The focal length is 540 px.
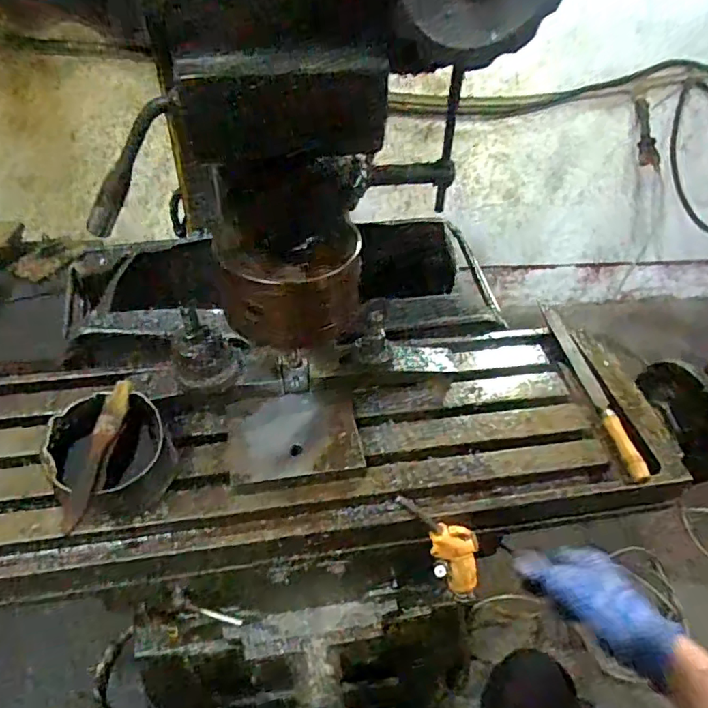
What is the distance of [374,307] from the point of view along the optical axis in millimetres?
672

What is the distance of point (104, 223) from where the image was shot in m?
0.373

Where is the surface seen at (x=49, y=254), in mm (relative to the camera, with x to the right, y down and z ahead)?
(-789, -259, 1409)

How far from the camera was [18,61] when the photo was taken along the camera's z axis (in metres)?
1.366

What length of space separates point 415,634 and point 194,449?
490 millimetres

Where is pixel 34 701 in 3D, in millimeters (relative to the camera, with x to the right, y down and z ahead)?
(-655, 712, 1115)

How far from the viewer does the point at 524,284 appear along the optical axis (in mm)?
2102

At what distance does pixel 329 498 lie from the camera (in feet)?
1.695

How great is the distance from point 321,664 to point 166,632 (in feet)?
0.613

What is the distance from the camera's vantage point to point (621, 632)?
431 millimetres

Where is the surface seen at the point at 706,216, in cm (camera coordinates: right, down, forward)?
(124.9, -48.6, 192.6)

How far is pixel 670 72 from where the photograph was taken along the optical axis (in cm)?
154.8

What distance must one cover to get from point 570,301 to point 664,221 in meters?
0.434

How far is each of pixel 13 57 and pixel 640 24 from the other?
1.685 metres

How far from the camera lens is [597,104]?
162.5 centimetres

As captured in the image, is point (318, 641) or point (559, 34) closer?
point (318, 641)

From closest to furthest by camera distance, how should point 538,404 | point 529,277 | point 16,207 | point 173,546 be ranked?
1. point 173,546
2. point 538,404
3. point 16,207
4. point 529,277

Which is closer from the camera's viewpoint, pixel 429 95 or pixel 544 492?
pixel 544 492

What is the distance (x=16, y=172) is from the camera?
1.535 meters

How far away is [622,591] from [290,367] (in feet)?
1.187

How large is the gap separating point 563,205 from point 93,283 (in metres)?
1.600

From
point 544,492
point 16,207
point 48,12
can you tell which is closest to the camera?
point 544,492

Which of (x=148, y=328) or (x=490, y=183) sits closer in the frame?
(x=148, y=328)
